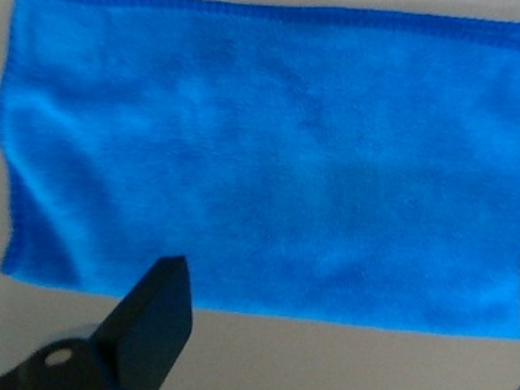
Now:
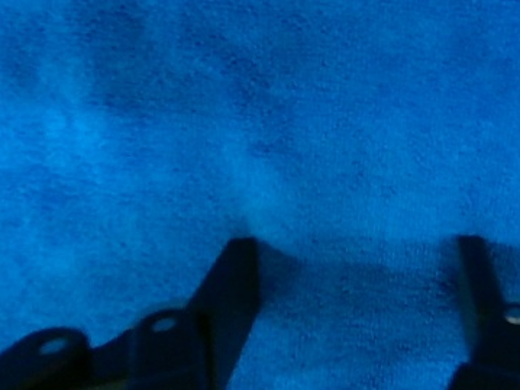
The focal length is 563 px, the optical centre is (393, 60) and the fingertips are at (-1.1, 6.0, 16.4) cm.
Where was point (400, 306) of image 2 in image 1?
[387, 214]
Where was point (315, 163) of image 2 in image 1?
[335, 131]
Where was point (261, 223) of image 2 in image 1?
[304, 168]
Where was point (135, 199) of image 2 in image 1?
[232, 156]
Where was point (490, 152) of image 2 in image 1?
[435, 122]
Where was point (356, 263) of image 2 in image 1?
[360, 189]
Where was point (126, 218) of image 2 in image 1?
[227, 167]
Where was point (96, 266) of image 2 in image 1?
[210, 196]
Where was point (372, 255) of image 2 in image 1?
[370, 184]
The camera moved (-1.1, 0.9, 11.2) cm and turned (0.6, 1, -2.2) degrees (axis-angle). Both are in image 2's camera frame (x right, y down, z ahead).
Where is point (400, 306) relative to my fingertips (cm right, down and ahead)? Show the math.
Match in image 1: (387, 214)
Lens distortion: small
With the camera's turn undone = (387, 214) rotated by (-0.6, -1, 2.2) degrees = (371, 220)
Disparity in y = 220 - 306 = -86 px
Pixels from centre = 220 - 60 = 160 px
Depth = (focal length * move down - pixels from centre * move ahead) / disparity = (563 * 0.9 - 160 * 11.2) / (-86) = (506.7 - 1792) / (-86) = -1285.3 / (-86) = 14.9 cm
Right of the camera = (x - centre x) * depth / focal length = (400 - 393) * 14.9 / 563 = 0.2 cm
Down from the camera = (y - centre y) * depth / focal length = (306 - 60) * 14.9 / 563 = 6.5 cm
From the fingertips = (right, down, depth) - fingertips = (0.2, 6.5, 14.9) - (-1.1, 6.0, 16.4) = (1.3, 0.5, -1.5) cm
Would closing now pinch that exact spot? yes
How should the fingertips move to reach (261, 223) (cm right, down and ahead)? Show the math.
Match in image 1: (304, 168)
Lens distortion: small
With the camera's turn undone = (304, 168) rotated by (-0.6, -1, 2.2) degrees = (289, 171)
Disparity in y = 171 - 223 = -52 px
Pixels from centre = 171 - 60 = 111 px
Depth = (focal length * move down - pixels from centre * move ahead) / disparity = (563 * 0.9 - 111 * 11.2) / (-52) = (506.7 - 1243.2) / (-52) = -736.5 / (-52) = 14.2 cm
Right of the camera = (x - centre x) * depth / focal length = (261 - 393) * 14.2 / 563 = -3.3 cm
Down from the camera = (y - centre y) * depth / focal length = (223 - 60) * 14.2 / 563 = 4.1 cm
From the fingertips = (right, down, depth) - fingertips = (-3.3, 4.1, 14.2) - (-1.1, 6.0, 16.4) = (-2.2, -1.9, -2.2) cm
Would closing now pinch that exact spot? no
